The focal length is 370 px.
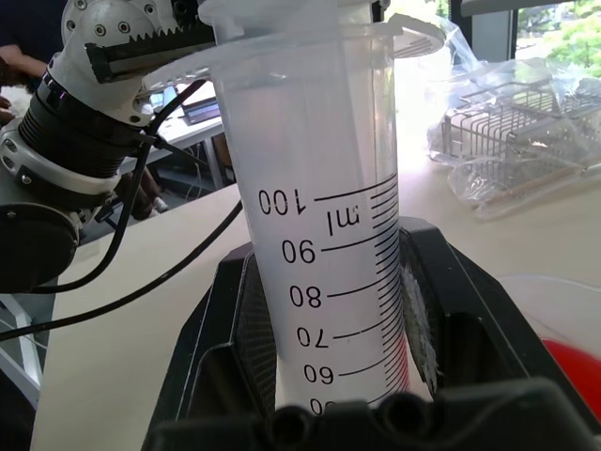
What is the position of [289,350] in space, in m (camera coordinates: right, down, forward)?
(-0.001, 0.028, 0.082)

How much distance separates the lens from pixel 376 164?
2.71 inches

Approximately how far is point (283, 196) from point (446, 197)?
1.444 feet

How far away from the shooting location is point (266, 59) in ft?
0.205

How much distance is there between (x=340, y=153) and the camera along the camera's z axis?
2.59 inches

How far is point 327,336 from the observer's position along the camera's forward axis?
0.077m

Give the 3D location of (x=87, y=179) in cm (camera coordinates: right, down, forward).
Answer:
(-12.2, -2.6, 21.7)

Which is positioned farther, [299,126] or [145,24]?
[145,24]

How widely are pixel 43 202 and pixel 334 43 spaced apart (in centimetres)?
21.4

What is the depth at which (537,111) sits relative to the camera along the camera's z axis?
1.475 feet

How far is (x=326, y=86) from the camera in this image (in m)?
0.064

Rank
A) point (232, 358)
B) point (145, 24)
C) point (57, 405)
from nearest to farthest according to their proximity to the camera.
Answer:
point (232, 358)
point (145, 24)
point (57, 405)

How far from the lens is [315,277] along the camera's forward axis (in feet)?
0.238

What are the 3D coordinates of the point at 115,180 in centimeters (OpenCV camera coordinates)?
(-11.4, -2.8, 23.4)

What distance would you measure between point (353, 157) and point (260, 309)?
0.118 ft

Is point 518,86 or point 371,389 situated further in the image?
point 518,86

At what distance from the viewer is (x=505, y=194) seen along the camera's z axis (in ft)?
1.362

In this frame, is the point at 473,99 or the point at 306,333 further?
the point at 473,99

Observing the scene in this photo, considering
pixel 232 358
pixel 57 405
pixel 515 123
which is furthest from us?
pixel 515 123

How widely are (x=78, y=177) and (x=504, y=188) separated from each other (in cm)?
41.5

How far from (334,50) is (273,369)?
0.210 feet

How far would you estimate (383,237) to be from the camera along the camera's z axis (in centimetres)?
7.4

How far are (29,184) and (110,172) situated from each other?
0.137ft
